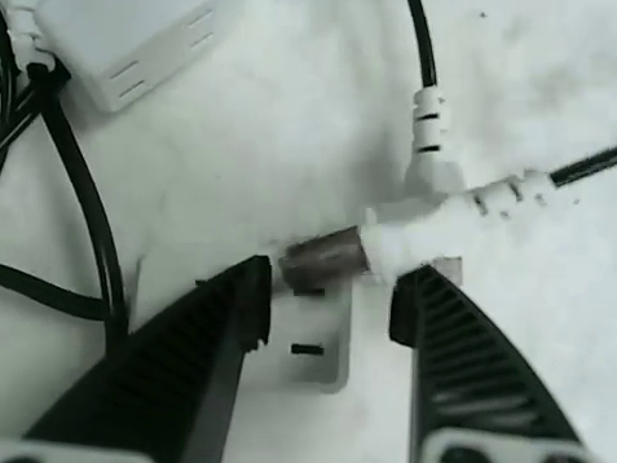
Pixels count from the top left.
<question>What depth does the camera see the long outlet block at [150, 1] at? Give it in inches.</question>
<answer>5.0</answer>
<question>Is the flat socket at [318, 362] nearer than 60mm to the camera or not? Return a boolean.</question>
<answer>False</answer>
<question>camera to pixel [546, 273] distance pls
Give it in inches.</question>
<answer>5.6</answer>
